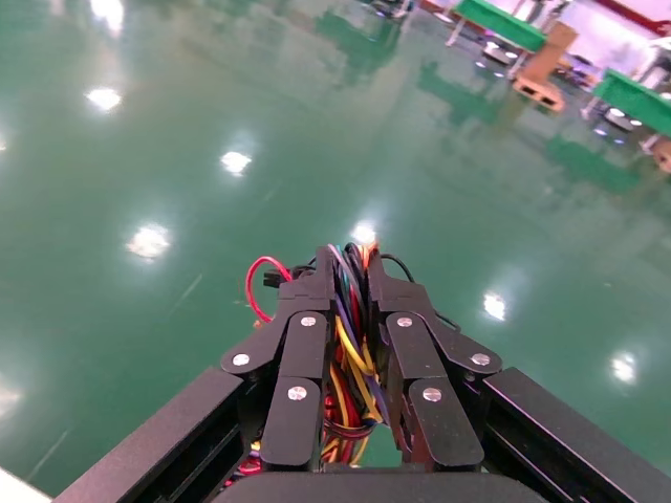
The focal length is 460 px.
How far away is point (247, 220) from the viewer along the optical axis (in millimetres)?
1811

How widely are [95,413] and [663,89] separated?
694.3 centimetres

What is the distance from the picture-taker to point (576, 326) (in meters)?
2.26

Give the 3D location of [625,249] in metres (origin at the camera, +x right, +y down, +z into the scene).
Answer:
(1.937, -0.010, 3.115)

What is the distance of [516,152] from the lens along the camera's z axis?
3634mm

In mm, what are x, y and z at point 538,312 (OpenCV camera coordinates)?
(971, 295, 2222)

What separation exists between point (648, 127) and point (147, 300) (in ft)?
21.14

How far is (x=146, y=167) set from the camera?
5.873ft

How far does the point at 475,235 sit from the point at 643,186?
281.2 centimetres

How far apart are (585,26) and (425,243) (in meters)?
5.87

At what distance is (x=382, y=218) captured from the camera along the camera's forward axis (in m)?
2.24

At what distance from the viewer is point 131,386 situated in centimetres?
115.5

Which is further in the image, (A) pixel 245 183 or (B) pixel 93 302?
(A) pixel 245 183

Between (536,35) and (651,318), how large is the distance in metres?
4.03

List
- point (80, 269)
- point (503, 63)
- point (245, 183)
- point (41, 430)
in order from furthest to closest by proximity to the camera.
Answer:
point (503, 63) > point (245, 183) > point (80, 269) > point (41, 430)

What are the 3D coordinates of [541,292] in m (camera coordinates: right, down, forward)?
(1.043, 0.211, 2.352)

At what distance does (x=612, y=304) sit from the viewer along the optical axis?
255.0 cm

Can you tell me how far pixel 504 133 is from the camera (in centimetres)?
382.6

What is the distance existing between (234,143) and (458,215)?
1273 mm

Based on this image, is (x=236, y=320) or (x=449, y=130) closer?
(x=236, y=320)

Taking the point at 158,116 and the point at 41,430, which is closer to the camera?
the point at 41,430

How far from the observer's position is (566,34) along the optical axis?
5.27m

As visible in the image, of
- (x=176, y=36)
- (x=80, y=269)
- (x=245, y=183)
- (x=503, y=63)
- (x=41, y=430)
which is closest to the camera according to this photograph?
(x=41, y=430)
